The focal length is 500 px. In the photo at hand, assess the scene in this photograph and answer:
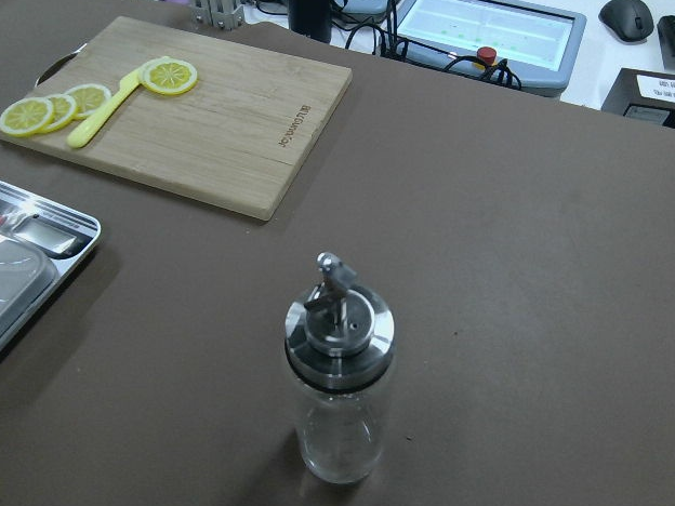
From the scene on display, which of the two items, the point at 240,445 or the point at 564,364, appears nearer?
the point at 240,445

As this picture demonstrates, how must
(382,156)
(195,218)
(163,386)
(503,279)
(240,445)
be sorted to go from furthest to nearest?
(382,156) → (195,218) → (503,279) → (163,386) → (240,445)

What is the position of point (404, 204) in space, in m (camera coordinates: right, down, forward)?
(0.066, -0.048, 0.493)

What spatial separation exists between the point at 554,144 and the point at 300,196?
285 millimetres

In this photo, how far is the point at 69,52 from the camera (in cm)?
63.9

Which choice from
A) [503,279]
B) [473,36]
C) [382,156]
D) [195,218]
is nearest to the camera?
[503,279]

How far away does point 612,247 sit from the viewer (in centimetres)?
46.5

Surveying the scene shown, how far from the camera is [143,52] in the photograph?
613mm

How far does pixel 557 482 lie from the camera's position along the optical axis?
0.345m

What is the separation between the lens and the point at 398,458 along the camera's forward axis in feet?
1.161

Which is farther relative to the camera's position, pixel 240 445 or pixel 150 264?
pixel 150 264

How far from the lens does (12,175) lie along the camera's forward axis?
20.23 inches

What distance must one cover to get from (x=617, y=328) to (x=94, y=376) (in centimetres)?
42.3

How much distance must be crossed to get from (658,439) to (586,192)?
24.3cm

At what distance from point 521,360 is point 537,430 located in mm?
55

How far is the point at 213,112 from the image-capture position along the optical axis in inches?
21.55

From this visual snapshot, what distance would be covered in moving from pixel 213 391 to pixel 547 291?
0.958ft

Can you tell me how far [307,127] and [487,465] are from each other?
1.198 feet

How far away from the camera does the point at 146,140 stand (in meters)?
0.522

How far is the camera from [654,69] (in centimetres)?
80.0

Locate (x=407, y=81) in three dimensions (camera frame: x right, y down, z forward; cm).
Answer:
(8.5, -20.9, 60.8)

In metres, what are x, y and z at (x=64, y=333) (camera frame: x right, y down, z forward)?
(-0.223, 0.066, 0.409)

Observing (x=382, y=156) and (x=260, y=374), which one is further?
(x=382, y=156)
